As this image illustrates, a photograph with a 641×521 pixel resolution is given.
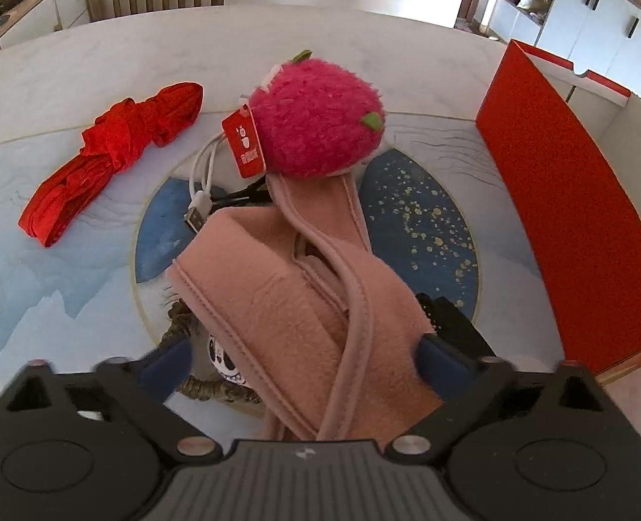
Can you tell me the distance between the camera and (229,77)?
33.2cm

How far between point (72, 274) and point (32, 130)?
206 millimetres

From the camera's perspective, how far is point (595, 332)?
0.603 feet

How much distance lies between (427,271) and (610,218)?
0.428 feet

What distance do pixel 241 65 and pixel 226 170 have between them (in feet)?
0.549

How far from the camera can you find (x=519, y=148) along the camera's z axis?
260 millimetres

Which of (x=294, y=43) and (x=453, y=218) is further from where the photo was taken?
(x=294, y=43)

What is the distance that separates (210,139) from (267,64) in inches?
5.57

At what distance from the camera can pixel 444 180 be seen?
28.6 cm

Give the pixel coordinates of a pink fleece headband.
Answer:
(278, 286)

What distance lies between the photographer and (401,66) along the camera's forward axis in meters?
0.384

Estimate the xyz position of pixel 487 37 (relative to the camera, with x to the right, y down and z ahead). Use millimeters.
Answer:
(1316, -1709, 2217)

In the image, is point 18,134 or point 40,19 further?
point 40,19

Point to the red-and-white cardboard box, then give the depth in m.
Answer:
[568, 197], 0.210 m

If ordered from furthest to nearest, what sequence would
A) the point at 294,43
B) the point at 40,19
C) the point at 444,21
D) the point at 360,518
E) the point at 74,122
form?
the point at 444,21
the point at 40,19
the point at 294,43
the point at 74,122
the point at 360,518

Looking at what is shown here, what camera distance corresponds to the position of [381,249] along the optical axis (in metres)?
0.242

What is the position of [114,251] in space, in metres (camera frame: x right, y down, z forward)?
(-0.138, -0.006, 0.217)

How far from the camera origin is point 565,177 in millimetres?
210

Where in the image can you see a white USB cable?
(201, 187)

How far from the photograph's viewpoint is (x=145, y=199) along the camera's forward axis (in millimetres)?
241

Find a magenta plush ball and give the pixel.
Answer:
[317, 115]
